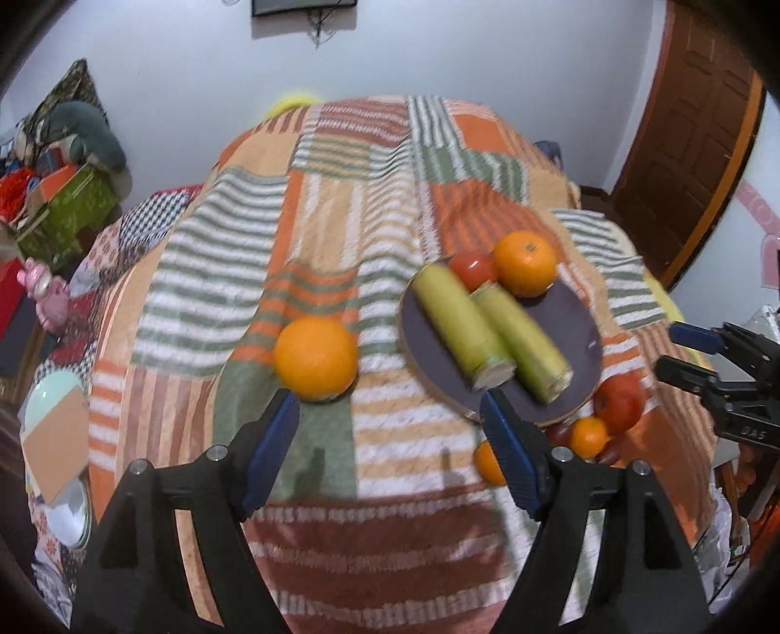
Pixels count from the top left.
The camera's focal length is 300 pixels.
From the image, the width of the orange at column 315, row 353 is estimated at 5.9cm.
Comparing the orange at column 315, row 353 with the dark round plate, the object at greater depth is the dark round plate.
